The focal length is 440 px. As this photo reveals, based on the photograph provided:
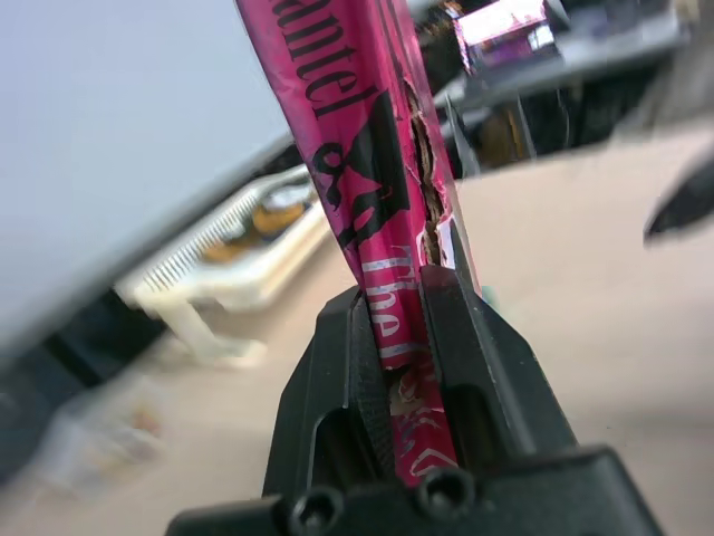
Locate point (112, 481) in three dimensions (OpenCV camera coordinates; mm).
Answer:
(-194, 167, 342)

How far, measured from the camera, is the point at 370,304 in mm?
86

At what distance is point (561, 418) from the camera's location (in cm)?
6.2

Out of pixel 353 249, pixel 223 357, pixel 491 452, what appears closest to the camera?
pixel 491 452

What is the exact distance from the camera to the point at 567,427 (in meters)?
0.061

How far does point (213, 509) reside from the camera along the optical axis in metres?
0.057

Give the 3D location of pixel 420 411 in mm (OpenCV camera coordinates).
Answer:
(13, 29, 92)

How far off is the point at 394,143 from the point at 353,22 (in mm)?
21

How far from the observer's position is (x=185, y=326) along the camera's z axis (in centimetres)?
48.8

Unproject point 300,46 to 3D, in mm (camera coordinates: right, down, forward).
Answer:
(-10, -39, 75)

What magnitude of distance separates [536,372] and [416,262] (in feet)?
0.098

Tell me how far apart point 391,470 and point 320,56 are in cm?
7.1

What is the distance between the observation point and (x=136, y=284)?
1.676 feet

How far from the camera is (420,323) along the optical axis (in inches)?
3.40

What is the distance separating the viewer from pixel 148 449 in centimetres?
36.1

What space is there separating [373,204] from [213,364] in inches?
15.62

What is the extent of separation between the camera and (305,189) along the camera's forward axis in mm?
617

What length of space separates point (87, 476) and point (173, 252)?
0.852 ft

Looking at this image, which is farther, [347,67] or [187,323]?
[187,323]

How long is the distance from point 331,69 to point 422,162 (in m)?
0.029

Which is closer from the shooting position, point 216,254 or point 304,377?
point 304,377

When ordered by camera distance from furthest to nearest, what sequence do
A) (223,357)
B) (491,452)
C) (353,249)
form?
(223,357)
(353,249)
(491,452)
